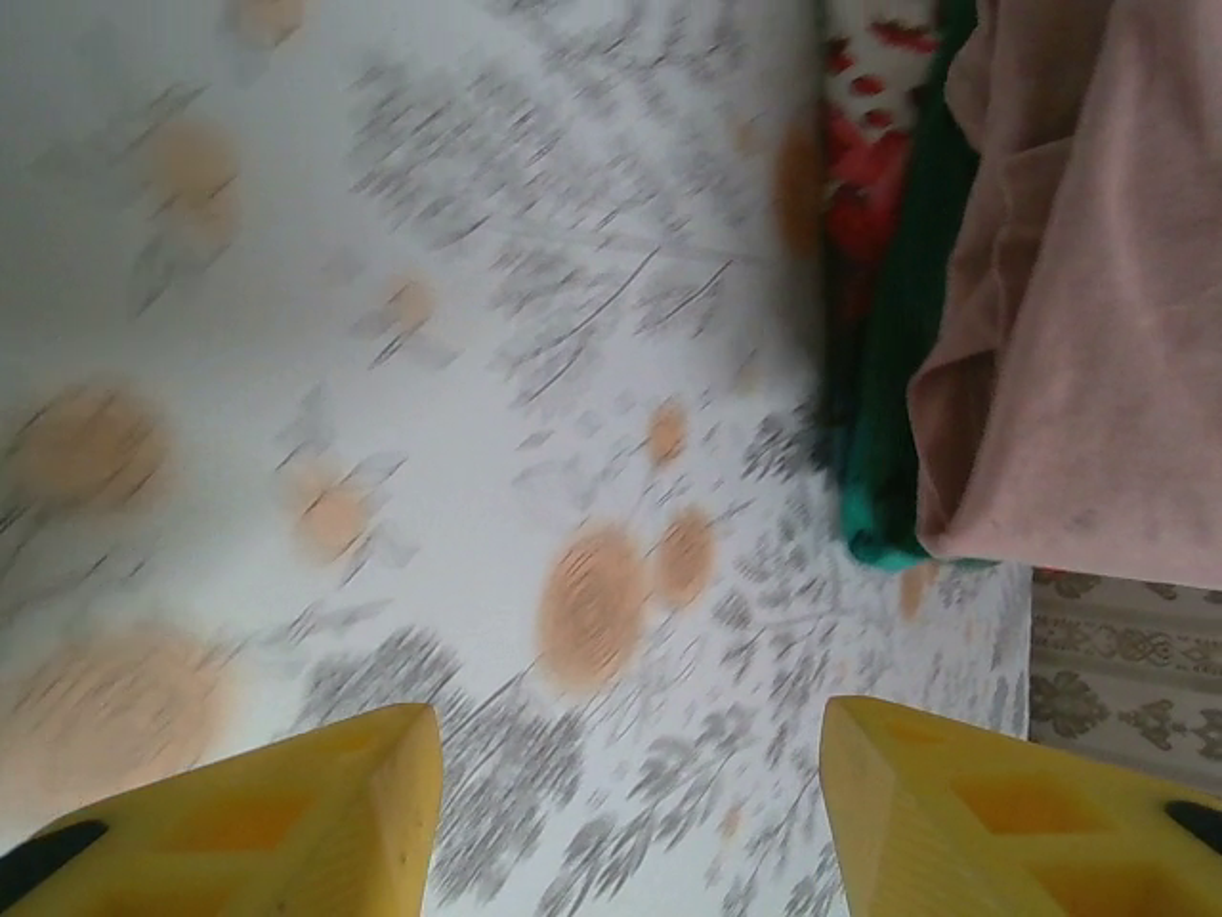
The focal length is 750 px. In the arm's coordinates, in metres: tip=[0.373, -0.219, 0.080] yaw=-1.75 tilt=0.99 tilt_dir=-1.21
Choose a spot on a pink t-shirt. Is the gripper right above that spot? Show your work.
Pink t-shirt: at (1089, 325)
Spot straight below the gripper: (346, 653)
Offset right in the image ≈ 0.153 m
Offset up in the image ≈ 0.066 m
Image right, in the arm's axes = (cos(yaw), sin(yaw)) = (cos(-1.75), sin(-1.75)) = (-0.178, -0.984)
Image up, in the arm's axes = (-sin(yaw), cos(yaw)) = (0.984, -0.178)
Move = offset right × image right + offset up × image up = 0.153 × (-0.178, -0.984) + 0.066 × (0.984, -0.178) = (0.038, -0.162) m
New position = tip + move = (0.373, -0.219) + (0.038, -0.162) = (0.411, -0.381) m
Length of the move = √(0.038² + (-0.162)²) = 0.166 m
Lined up (within 0.02 m)? 0.166 ≥ 0.02, so no
